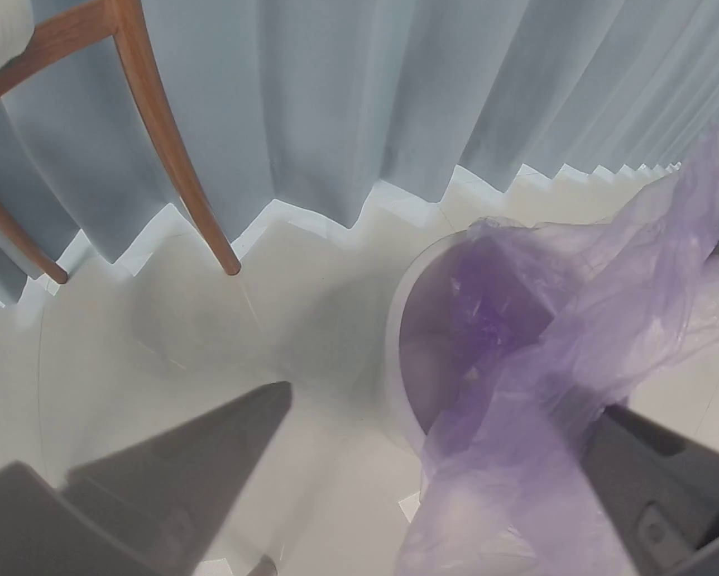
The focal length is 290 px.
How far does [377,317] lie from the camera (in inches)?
17.68

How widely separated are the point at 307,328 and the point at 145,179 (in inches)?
13.07

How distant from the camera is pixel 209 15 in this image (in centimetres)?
17.7

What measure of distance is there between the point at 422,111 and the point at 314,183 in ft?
0.64

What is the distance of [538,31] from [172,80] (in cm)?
49.4

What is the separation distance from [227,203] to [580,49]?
22.81 inches

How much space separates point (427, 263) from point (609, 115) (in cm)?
72.5

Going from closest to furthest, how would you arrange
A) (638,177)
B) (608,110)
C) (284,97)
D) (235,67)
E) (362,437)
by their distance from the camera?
(235,67) < (284,97) < (362,437) < (608,110) < (638,177)

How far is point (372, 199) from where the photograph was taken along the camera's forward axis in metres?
0.55

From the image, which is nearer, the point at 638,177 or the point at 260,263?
the point at 260,263

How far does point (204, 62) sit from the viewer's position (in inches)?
8.30

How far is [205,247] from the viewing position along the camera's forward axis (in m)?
0.47

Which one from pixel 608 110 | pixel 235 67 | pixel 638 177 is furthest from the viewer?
pixel 638 177

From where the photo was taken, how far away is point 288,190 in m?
0.46

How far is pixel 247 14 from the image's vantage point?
205 millimetres

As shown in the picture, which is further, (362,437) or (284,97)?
(362,437)

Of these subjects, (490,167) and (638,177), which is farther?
(638,177)

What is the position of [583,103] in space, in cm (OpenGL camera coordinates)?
(46.5, 37.8, -41.2)

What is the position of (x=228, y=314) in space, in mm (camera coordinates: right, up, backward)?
(-197, -43, -429)

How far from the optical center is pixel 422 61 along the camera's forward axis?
300mm

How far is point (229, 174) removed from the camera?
35.1cm

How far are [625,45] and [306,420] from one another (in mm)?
847

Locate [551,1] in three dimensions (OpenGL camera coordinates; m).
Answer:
(0.266, 0.412, -0.230)
